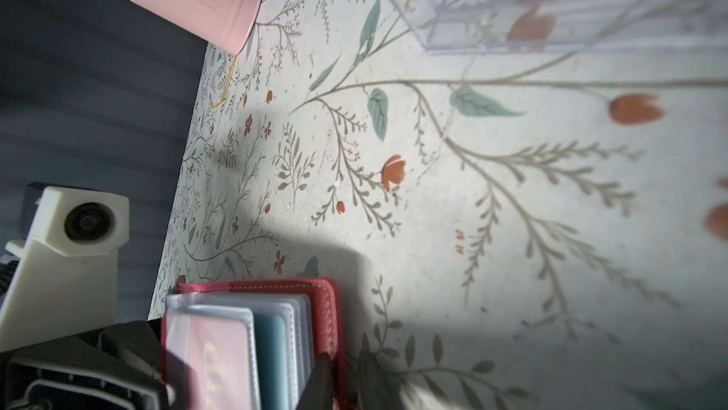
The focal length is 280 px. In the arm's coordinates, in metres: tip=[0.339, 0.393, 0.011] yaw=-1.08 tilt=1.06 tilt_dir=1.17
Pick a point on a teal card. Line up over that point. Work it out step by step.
Teal card: at (271, 376)
Going straight down, the gripper lands at: (351, 370)
Gap right in the image ≈ -0.018 m
Gap up in the image ≈ -0.002 m
Image right, in the arm's axes = (cos(yaw), sin(yaw)) = (cos(-1.08), sin(-1.08)) = (0.471, -0.882)
Image up, in the arm's axes = (-sin(yaw), cos(yaw)) = (0.882, 0.471)
Move = gap right · image right + gap up · image up = -0.018 · (0.471, -0.882) + (-0.002) · (0.882, 0.471) = (-0.010, 0.015) m
Target = tip + move = (0.339, 0.393) + (-0.010, 0.015) = (0.329, 0.408) m
Distance to move = √((-0.010)² + 0.015²) = 0.018 m
Lined up before moving (within 0.02 m)? 0.018 < 0.02, so yes
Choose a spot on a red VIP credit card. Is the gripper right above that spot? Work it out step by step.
Red VIP credit card: at (218, 389)
Going straight down, the gripper lands at: (351, 370)
Gap right in the image ≈ -0.043 m
Gap up in the image ≈ -0.009 m
Image right, in the arm's axes = (cos(yaw), sin(yaw)) = (cos(-1.08), sin(-1.08)) = (0.471, -0.882)
Image up, in the arm's axes = (-sin(yaw), cos(yaw)) = (0.882, 0.471)
Move = gap right · image right + gap up · image up = -0.043 · (0.471, -0.882) + (-0.009) · (0.882, 0.471) = (-0.028, 0.034) m
Target = tip + move = (0.339, 0.393) + (-0.028, 0.034) = (0.311, 0.427) m
Distance to move = √((-0.028)² + 0.034²) = 0.044 m
Lined up (within 0.02 m)? 0.044 ≥ 0.02, so no
